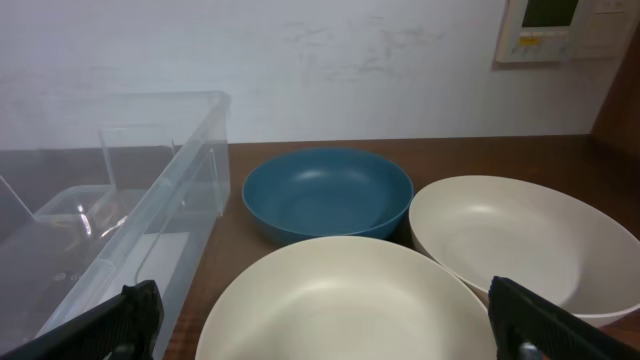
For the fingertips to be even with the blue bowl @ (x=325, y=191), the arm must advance 0.34 m.
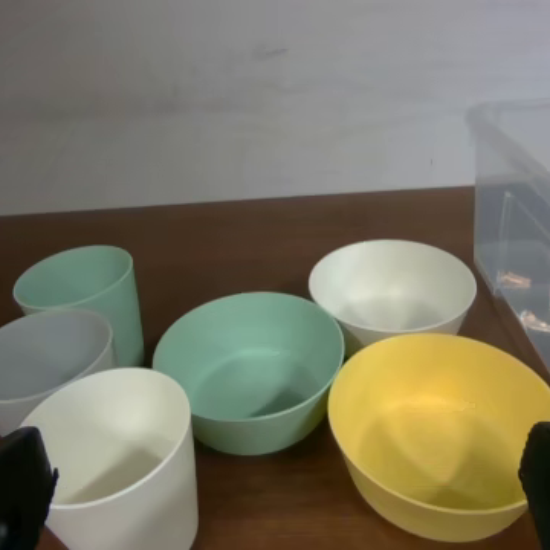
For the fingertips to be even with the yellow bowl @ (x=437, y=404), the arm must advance 0.18 m.
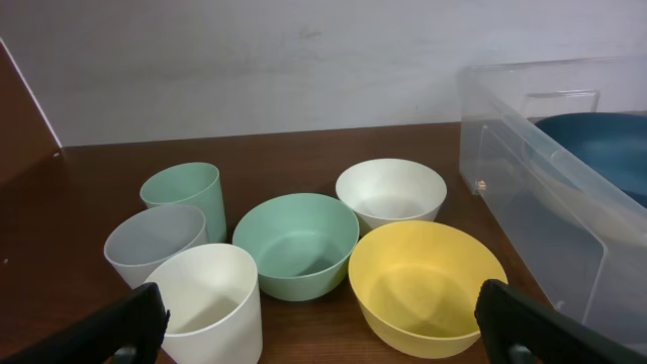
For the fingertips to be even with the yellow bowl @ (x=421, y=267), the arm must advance 0.18 m.
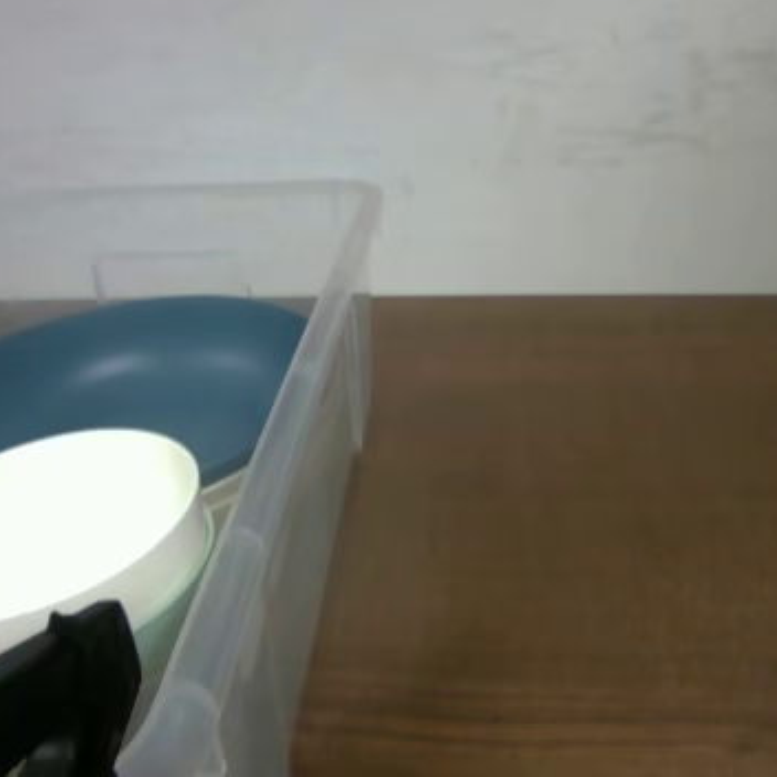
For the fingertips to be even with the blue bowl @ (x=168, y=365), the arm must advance 0.32 m.
